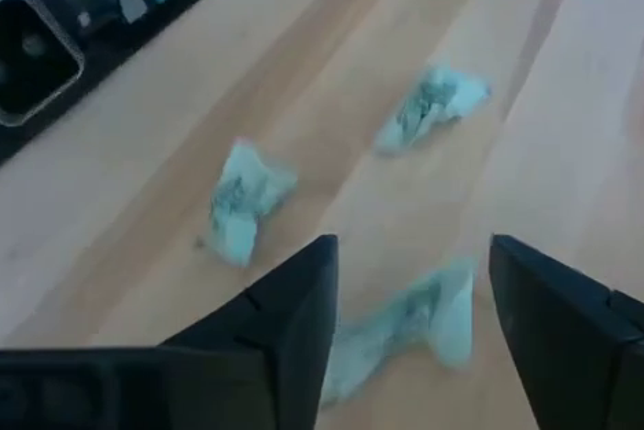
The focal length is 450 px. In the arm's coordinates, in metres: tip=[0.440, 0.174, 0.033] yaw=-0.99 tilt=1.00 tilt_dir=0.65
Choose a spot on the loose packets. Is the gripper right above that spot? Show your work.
Loose packets: pixel (411, 315)
Spot straight below the gripper: (428, 305)
Error right in the image ≈ -0.005 m
Error up in the image ≈ -0.003 m
Image right, in the arm's axes = (cos(yaw), sin(yaw)) = (cos(-0.99), sin(-0.99)) = (0.549, -0.836)
Image up, in the arm's axes = (-sin(yaw), cos(yaw)) = (0.836, 0.549)
Move = error right × image right + error up × image up = -0.005 × (0.549, -0.836) + (-0.003) × (0.836, 0.549) = (-0.005, 0.003) m
New position = tip + move = (0.440, 0.174) + (-0.005, 0.003) = (0.435, 0.177) m
Length of the move = √((-0.005)² + 0.003²) = 0.006 m
Lined up (within 0.02 m)? 0.006 < 0.02, so yes
